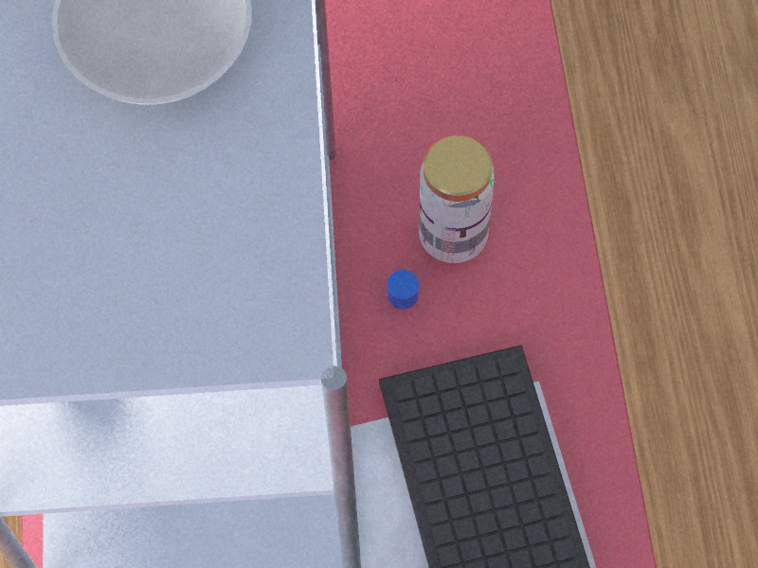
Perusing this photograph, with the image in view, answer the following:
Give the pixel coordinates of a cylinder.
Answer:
[403,289]

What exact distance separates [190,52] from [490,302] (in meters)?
0.64

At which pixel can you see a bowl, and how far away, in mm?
(150, 44), 1019 mm

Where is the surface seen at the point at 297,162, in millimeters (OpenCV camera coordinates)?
(-45, -67, 992)

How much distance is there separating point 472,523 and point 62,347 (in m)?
0.63

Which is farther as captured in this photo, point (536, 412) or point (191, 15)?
point (536, 412)

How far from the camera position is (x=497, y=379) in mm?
1563

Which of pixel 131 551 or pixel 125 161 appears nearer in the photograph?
pixel 125 161

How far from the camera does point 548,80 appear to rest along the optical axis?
5.574ft

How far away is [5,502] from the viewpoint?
111.9cm

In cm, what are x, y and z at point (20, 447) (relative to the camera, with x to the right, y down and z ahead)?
(-22.7, 10.4, 113.3)

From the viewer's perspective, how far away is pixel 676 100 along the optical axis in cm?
255.2

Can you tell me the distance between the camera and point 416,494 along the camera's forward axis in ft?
4.99

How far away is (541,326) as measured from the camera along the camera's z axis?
1.60m

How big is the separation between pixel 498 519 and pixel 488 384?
12.1 centimetres

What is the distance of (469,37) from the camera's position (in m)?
1.72

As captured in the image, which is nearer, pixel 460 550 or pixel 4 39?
pixel 4 39

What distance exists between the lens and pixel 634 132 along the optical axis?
8.308ft

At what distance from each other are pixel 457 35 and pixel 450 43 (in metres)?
0.01
